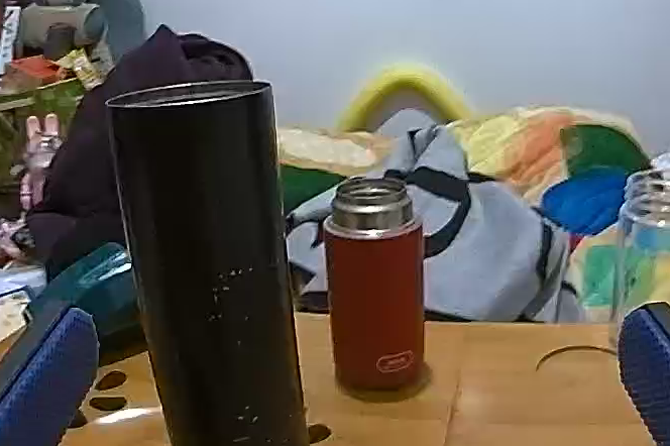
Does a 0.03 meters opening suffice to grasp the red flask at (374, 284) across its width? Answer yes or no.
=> No
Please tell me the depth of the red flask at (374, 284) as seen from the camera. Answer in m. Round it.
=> 0.36 meters
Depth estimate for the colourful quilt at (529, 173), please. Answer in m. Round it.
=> 1.01 meters
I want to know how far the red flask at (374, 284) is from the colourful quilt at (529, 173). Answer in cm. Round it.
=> 70 centimeters
